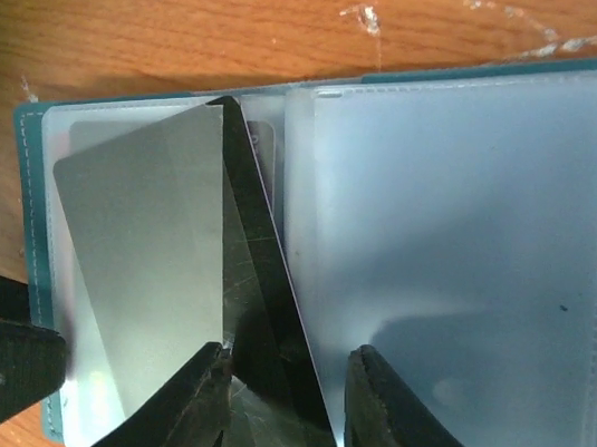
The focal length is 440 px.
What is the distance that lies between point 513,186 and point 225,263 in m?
0.060

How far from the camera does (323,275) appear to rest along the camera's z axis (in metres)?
0.093

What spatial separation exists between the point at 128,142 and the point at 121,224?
0.066ft

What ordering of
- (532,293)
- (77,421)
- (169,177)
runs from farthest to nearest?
(77,421), (169,177), (532,293)

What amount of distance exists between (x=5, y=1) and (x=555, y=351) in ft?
0.573

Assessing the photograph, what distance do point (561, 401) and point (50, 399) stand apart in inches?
5.19

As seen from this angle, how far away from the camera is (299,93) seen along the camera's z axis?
0.298 feet

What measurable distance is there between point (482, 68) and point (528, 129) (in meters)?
0.016

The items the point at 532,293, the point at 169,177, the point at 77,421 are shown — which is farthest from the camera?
the point at 77,421

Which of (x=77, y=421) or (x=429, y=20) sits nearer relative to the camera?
(x=429, y=20)

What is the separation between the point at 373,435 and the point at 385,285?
0.029 m

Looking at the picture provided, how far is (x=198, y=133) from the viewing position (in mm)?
96

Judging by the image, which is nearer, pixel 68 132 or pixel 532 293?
pixel 532 293

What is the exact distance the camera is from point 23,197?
125mm

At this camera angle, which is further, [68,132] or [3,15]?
[3,15]

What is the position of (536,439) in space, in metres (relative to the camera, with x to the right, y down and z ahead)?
(0.044, 0.040, 0.082)

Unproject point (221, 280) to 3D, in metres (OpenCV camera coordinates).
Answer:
(-0.017, 0.013, 0.099)

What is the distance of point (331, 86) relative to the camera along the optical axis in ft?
0.292

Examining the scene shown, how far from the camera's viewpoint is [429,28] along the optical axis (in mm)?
88

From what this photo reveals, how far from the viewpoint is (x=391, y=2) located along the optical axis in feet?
0.295

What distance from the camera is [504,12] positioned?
8.3 cm

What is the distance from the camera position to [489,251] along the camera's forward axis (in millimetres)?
81

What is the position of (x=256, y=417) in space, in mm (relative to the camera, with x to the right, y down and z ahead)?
(-10, 44, 100)
